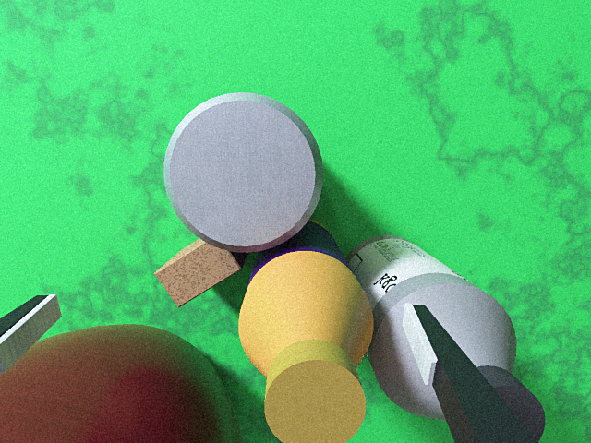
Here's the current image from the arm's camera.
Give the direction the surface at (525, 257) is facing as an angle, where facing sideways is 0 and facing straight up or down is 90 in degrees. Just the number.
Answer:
90
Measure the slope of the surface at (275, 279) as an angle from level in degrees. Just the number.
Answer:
66
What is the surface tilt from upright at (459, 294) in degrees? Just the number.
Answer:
33
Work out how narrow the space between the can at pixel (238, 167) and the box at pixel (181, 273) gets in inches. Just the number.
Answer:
0.2
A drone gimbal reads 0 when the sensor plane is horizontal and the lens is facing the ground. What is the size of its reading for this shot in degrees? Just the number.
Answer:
9
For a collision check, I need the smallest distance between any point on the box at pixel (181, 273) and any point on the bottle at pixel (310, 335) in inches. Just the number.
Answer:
0.3
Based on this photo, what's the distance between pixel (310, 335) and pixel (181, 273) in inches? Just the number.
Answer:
4.9
